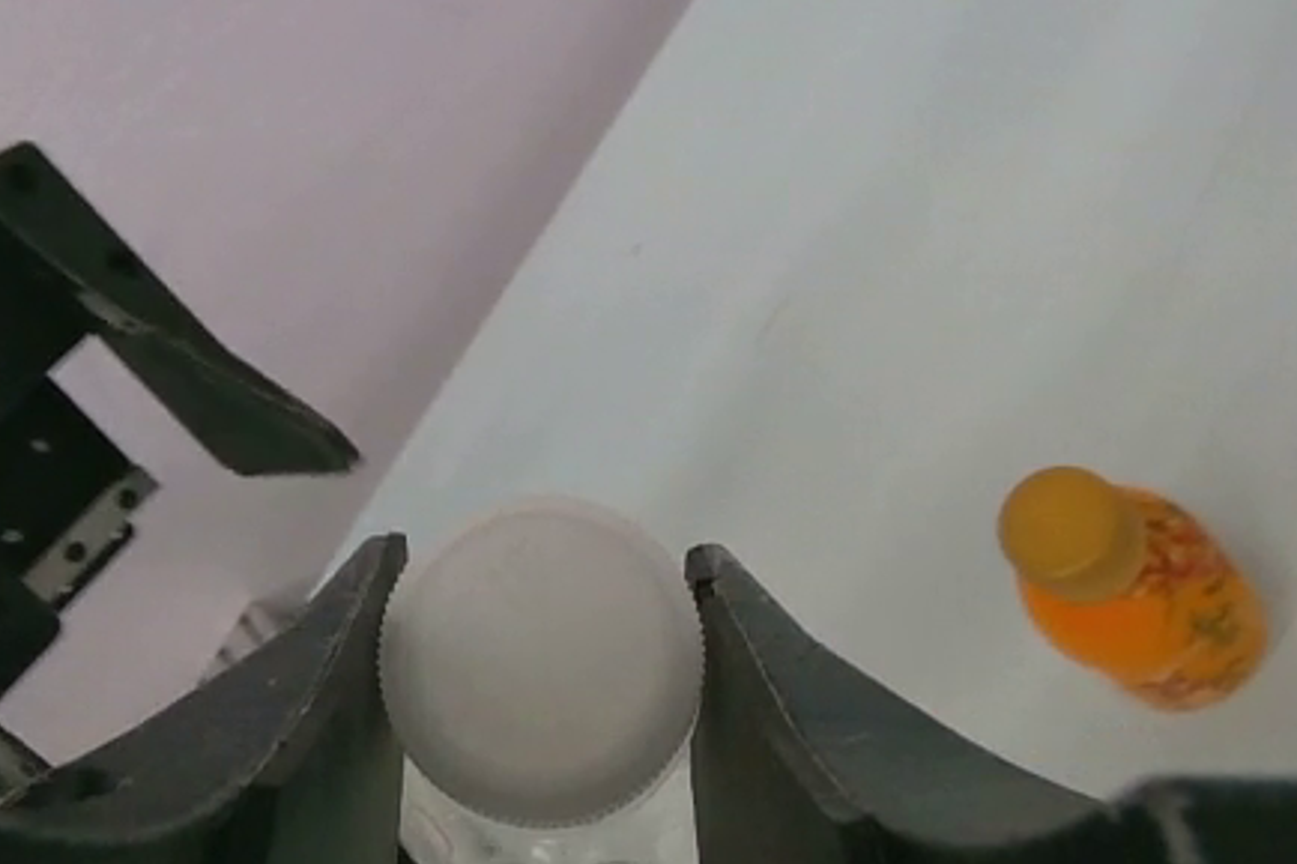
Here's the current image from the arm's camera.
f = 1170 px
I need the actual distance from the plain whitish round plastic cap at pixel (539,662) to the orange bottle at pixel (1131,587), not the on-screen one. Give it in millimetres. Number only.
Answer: 316
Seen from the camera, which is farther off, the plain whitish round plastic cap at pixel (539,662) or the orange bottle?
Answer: orange bottle
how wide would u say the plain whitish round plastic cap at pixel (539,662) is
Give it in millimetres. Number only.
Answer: 31
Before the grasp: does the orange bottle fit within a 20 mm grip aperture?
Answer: No.
